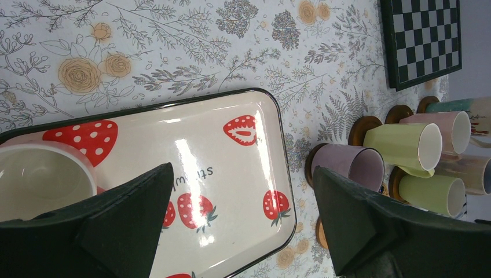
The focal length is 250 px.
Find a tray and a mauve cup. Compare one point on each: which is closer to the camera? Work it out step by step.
Tray: pixel (213, 133), depth ~ 35.3 cm
Mauve cup: pixel (365, 158), depth ~ 41.4 cm
Comparison: 35.3 < 41.4
Closer to the camera: tray
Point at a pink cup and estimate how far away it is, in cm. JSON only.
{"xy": [452, 121], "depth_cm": 46.3}
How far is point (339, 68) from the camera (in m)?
0.474
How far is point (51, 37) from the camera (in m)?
0.259
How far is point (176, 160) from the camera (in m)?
0.330
